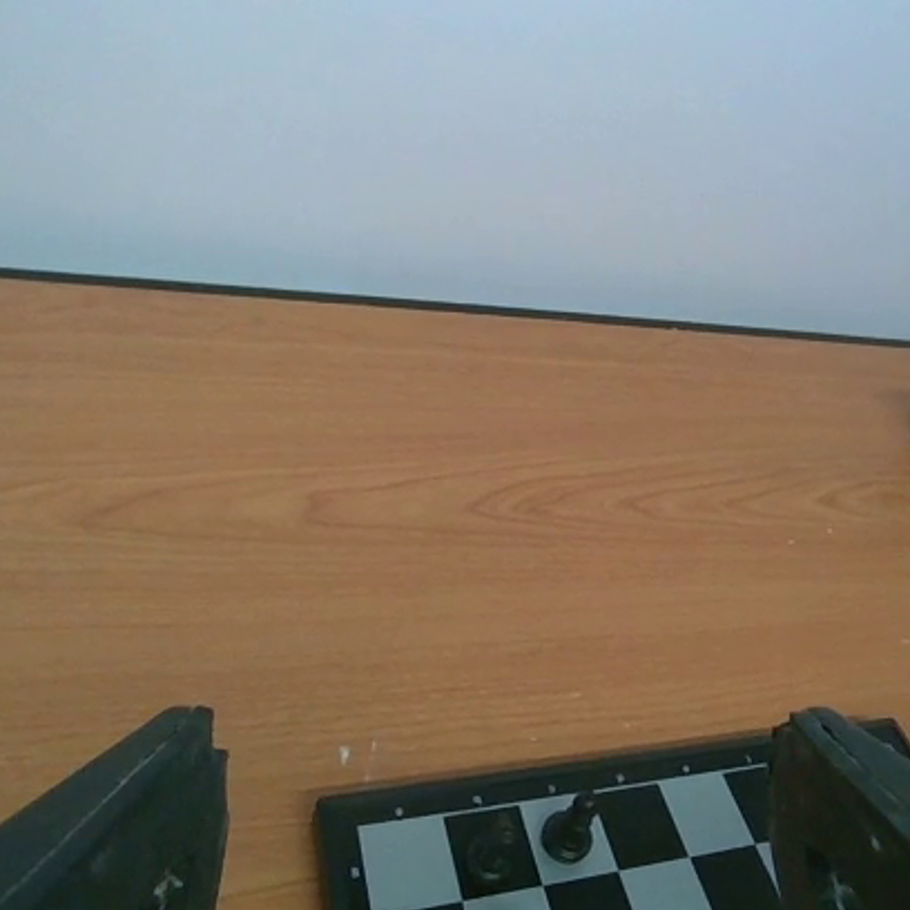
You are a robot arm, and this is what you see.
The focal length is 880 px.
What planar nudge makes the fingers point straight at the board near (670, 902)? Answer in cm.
Right: 6.6 centimetres / down: 22.1 centimetres
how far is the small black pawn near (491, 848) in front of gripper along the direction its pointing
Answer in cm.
Approx. 16.0 centimetres
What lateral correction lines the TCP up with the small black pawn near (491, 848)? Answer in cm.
Left: 0.2 centimetres
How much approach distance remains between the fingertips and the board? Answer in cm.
Approx. 15.5 centimetres
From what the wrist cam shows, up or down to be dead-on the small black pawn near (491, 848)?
Down
